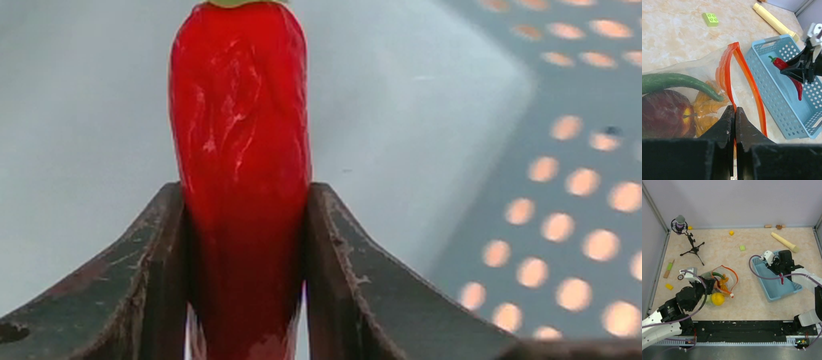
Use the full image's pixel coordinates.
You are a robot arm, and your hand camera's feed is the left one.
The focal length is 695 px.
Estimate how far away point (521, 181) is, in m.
0.216
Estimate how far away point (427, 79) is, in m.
0.219
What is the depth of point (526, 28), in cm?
20.3
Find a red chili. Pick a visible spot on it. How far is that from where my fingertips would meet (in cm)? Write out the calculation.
Where the fingertips would meet: pixel (250, 201), depth ≈ 14.9 cm
Red chili: pixel (237, 102), depth ≈ 12.0 cm
Ahead = object depth - fingertip depth = 12.0 - 14.9 = -2.9 cm
Right of the fingertips ≈ -0.2 cm
Down from the fingertips ≈ -2.1 cm
Total distance = √(ahead² + right² + down²) = √((-2.9)² + (-0.2)² + (-2.1)²) = 3.6 cm
